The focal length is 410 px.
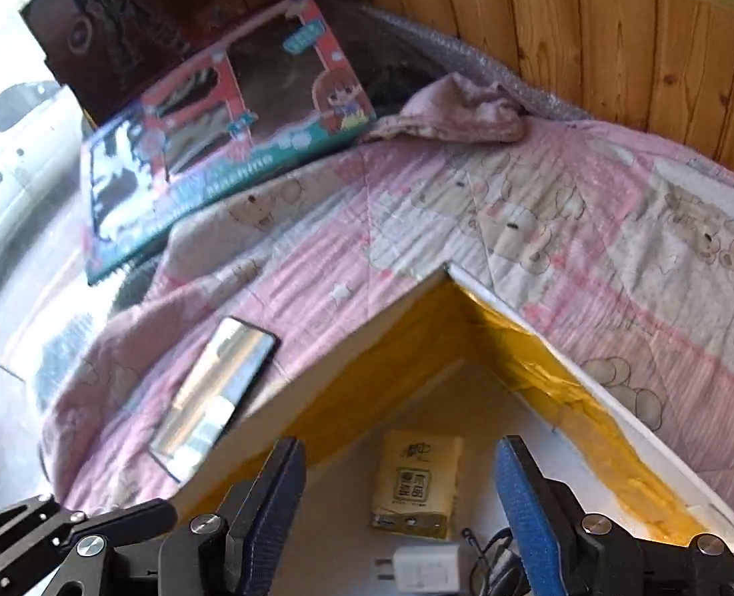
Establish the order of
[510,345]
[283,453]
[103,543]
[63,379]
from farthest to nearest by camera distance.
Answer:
1. [63,379]
2. [510,345]
3. [283,453]
4. [103,543]

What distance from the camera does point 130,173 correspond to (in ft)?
1.803

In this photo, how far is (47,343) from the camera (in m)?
0.521

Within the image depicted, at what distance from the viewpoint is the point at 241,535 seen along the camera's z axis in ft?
0.236

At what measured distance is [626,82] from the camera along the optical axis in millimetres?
361

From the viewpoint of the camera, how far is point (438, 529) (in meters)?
0.234

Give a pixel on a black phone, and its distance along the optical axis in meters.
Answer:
(215,396), 0.379 meters

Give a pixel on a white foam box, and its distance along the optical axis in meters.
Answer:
(402, 349), 0.258 meters

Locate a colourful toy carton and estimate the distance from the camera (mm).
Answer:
(215, 136), 519 mm

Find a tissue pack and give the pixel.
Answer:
(419, 483)

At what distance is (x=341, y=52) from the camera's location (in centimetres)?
48.2

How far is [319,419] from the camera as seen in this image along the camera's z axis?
25.4cm

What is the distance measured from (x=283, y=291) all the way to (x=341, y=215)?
0.373 ft

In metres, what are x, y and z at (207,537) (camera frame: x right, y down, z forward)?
(-0.034, 0.048, 0.069)

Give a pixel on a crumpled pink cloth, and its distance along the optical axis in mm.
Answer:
[455, 110], 462 mm

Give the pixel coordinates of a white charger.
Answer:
[425,566]

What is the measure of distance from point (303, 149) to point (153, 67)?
366mm

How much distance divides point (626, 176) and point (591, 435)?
32.4cm

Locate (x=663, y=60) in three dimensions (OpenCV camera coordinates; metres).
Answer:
(0.308, -0.269, 0.301)

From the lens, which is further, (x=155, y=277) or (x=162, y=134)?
(x=162, y=134)

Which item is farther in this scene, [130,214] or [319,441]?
[130,214]

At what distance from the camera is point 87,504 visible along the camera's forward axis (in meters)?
0.359

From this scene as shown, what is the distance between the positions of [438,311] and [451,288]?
19mm
